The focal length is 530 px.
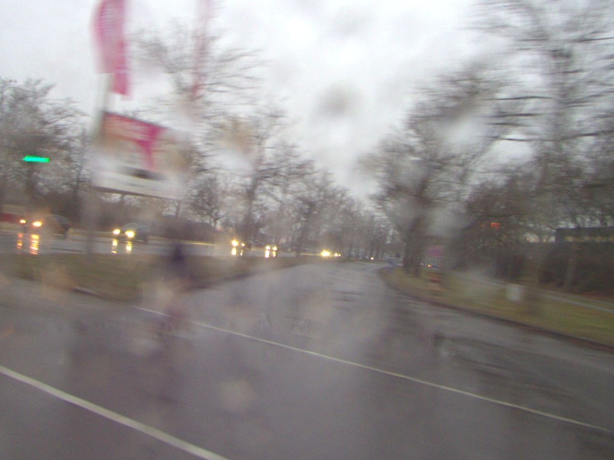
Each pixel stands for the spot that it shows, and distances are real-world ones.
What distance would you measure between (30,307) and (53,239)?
1.15 metres

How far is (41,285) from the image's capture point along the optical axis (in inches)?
428

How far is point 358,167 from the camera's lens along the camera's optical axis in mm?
52316

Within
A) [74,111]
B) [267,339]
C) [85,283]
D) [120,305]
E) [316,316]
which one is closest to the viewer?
[267,339]

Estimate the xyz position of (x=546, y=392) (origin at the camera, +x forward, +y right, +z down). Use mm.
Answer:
(8140, 3418, 2274)

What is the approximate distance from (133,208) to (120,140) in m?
62.7

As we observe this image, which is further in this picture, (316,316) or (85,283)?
(316,316)

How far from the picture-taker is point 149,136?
16166 mm

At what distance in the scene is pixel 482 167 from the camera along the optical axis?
36473 millimetres

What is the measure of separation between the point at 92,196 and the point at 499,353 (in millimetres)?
11163

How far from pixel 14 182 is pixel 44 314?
218cm

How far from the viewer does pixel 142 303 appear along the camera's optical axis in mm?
10545

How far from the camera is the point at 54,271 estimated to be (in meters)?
12.8

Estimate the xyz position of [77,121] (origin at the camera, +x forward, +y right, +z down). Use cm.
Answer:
(4168, -1878, -858)

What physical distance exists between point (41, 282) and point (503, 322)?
15677mm

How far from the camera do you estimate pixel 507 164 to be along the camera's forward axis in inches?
1433

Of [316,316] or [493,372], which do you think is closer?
[493,372]

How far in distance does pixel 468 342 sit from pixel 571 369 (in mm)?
2576

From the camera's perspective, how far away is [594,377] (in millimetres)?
9650

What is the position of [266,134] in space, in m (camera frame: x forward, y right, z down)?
(37.28, -2.93, -6.44)

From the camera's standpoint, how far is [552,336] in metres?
17.7

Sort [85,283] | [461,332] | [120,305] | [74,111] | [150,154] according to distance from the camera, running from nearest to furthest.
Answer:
[120,305], [85,283], [461,332], [150,154], [74,111]

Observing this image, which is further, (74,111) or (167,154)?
(74,111)
